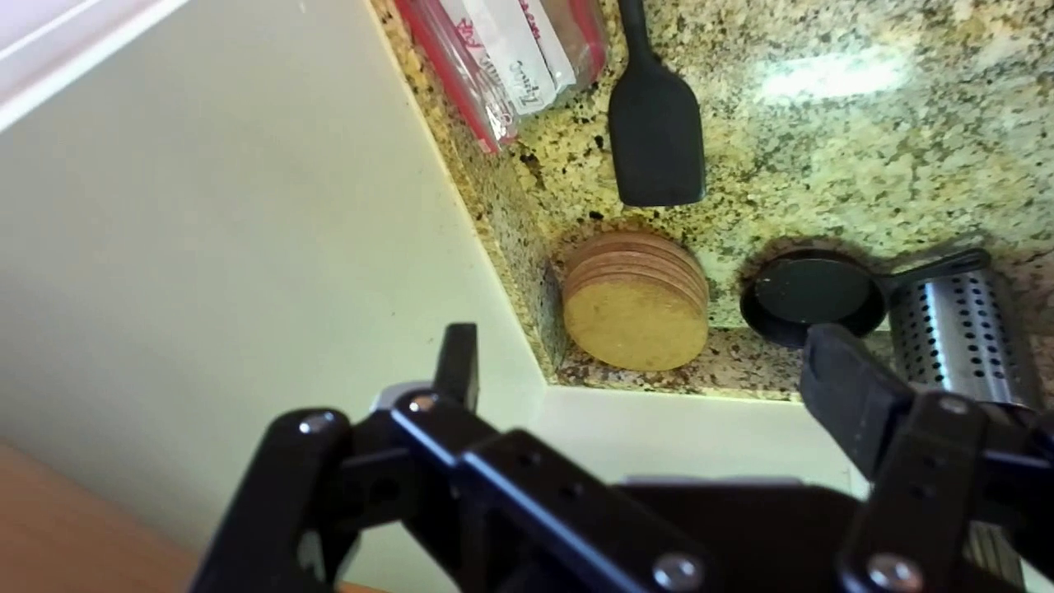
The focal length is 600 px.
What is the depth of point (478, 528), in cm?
9.7
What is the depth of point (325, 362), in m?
0.46
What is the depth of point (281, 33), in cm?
42.0
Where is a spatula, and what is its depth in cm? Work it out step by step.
Pixel: (653, 108)
Opposite edges: (647, 33), (661, 205)
Size in pixels = √((661 − 647)² + (205 − 33)²) = 173 px
Actual size ≈ 17.9 cm
Distance = focal length × actual size / size in pixels = 600 × 17.9 / 173 = 62.1 cm
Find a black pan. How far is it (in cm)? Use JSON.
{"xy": [813, 287], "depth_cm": 71.6}
